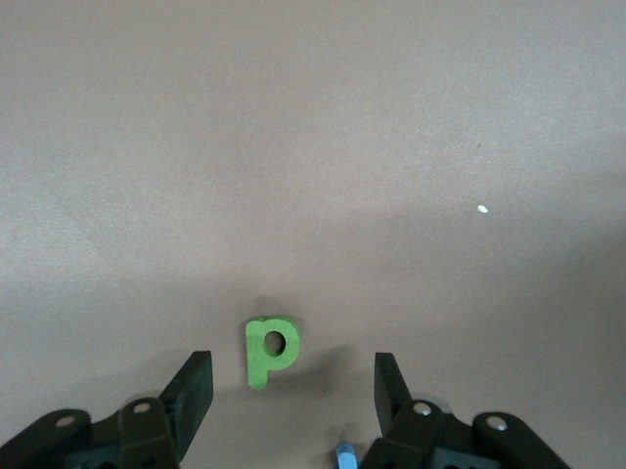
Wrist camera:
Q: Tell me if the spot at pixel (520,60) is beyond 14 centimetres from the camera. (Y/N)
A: Y
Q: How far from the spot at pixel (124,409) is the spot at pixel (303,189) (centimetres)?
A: 11.3
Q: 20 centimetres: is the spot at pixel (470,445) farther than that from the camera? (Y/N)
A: N
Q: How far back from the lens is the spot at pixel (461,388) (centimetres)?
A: 18.7
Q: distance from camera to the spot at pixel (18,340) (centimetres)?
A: 17.3
